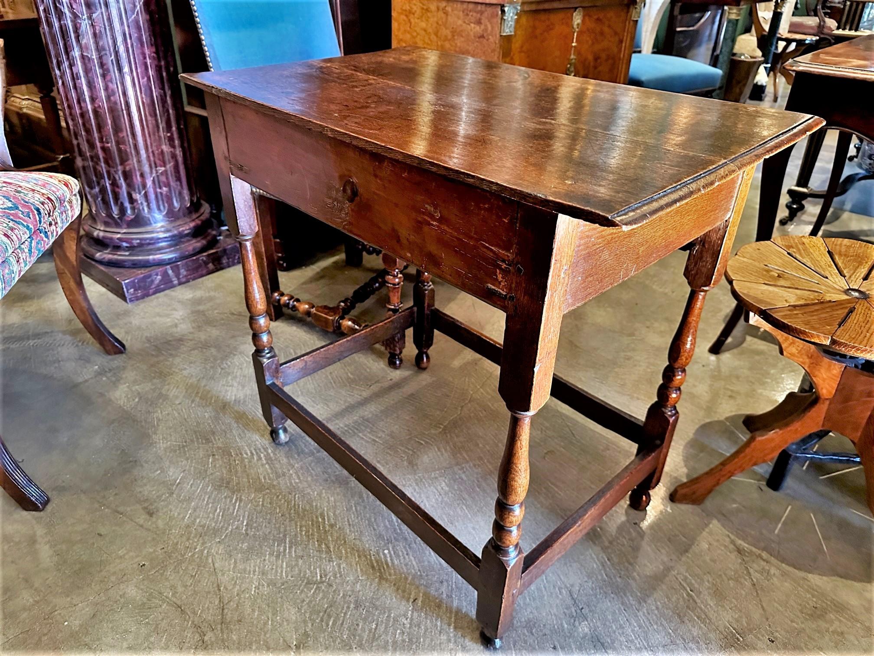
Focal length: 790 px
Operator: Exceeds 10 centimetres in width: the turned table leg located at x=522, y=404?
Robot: No
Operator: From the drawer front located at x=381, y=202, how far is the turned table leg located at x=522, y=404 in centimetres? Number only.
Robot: 34.0
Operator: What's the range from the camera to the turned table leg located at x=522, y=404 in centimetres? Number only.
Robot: 104.9
